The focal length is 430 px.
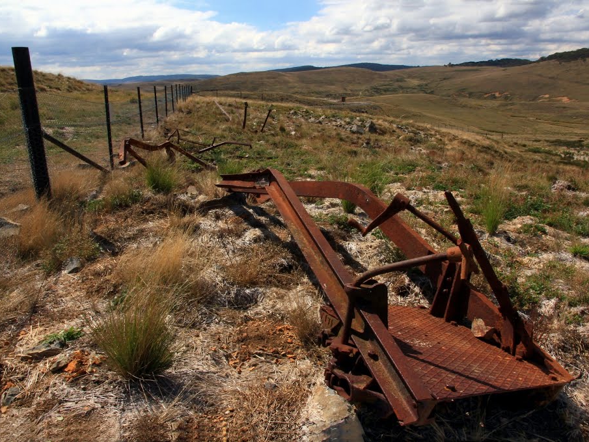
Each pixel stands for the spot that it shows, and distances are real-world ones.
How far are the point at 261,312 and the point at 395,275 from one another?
1.34 m

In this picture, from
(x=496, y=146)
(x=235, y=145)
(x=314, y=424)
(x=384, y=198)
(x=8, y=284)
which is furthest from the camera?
(x=496, y=146)

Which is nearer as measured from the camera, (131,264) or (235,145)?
(131,264)

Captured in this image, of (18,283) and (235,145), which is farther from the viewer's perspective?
(235,145)

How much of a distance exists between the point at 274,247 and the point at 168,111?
715 inches

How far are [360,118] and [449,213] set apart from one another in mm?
19294

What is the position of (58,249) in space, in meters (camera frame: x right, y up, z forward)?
(-2.14, -0.26, 3.89)

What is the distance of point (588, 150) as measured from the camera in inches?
1264

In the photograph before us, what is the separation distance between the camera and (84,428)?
2.16 metres

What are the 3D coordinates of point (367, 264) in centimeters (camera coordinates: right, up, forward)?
(72, -43, 418)

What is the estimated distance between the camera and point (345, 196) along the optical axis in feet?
13.1

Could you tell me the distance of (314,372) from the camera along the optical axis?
2.69 m

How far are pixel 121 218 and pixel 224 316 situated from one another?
228 centimetres

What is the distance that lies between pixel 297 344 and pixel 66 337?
4.98 feet

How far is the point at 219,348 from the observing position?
287cm

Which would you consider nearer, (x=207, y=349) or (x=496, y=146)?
(x=207, y=349)

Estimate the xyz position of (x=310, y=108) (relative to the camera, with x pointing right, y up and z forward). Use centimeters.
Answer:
(97, 692, 2624)

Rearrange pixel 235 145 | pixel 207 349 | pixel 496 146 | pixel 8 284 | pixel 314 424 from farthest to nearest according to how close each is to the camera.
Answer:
pixel 496 146 → pixel 235 145 → pixel 8 284 → pixel 207 349 → pixel 314 424

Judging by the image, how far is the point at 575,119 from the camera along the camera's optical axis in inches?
2689

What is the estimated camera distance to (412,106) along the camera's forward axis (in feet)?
251

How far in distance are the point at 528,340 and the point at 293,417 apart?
1.47 m

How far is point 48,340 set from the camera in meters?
2.75

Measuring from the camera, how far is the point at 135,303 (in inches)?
107
